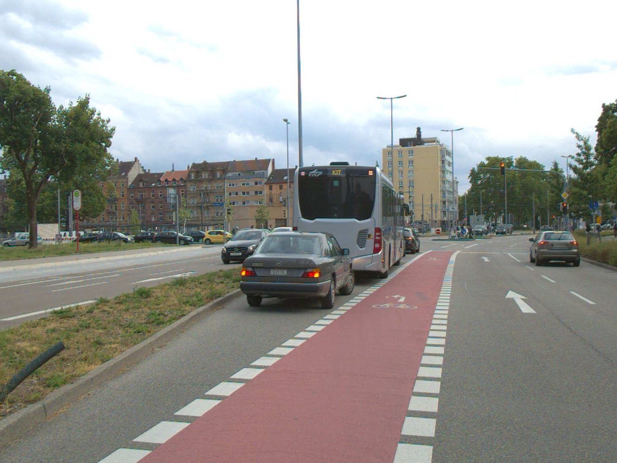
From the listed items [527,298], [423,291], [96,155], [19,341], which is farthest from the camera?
[96,155]

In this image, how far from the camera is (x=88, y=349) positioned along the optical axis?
7972 millimetres

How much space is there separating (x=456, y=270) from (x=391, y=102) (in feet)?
121

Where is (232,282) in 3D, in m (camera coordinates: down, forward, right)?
(1.33, 18.37, -2.08)

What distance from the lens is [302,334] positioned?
32.0ft

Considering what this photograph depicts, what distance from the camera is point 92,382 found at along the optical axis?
6.23 m

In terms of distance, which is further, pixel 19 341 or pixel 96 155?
pixel 96 155

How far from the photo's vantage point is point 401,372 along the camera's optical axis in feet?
23.5

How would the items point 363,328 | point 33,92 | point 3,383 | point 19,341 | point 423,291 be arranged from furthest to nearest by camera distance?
1. point 33,92
2. point 423,291
3. point 363,328
4. point 19,341
5. point 3,383

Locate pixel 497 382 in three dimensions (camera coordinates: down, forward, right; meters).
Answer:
(1.46, 6.85, 1.91)

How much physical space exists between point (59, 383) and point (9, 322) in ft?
20.2

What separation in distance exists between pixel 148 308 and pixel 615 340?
7.67m

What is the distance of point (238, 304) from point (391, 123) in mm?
47746

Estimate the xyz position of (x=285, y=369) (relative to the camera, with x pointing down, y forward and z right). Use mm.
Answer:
(1439, 7343, -251)

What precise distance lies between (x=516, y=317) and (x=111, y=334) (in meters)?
6.91

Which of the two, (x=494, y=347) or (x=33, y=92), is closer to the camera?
(x=494, y=347)

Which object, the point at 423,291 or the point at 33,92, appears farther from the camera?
the point at 33,92

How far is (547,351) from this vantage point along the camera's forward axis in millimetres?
8544

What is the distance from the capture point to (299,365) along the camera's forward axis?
25.1 feet

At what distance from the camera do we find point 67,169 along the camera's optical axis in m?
44.5

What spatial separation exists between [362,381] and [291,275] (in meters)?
5.47

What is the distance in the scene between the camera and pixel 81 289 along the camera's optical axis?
18649 mm

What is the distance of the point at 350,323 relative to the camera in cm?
1098
